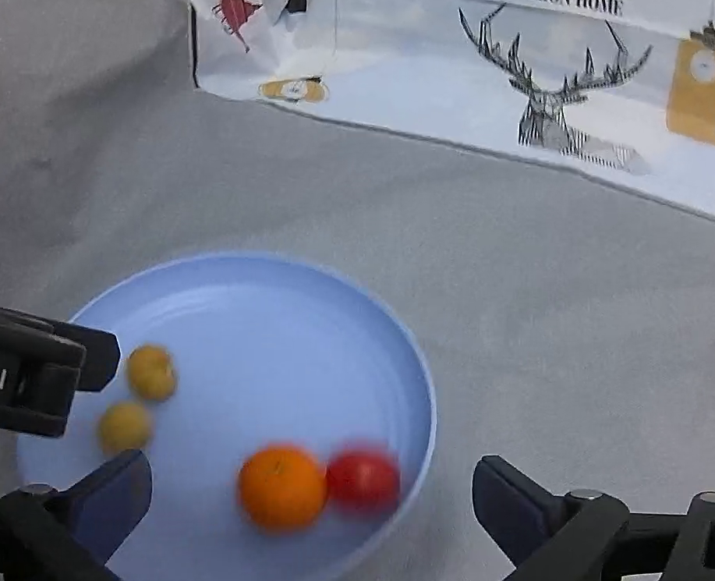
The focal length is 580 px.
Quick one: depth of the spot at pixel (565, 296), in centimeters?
Approximately 34.6 cm.
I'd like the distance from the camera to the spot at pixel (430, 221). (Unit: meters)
About 0.393 m.
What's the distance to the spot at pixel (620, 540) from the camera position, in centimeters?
Close to 8.0 cm.
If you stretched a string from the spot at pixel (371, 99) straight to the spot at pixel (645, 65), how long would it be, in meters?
Close to 0.272 m.
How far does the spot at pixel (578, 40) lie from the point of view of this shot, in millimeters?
The depth is 501 mm.
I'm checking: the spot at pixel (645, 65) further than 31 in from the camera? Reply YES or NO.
NO
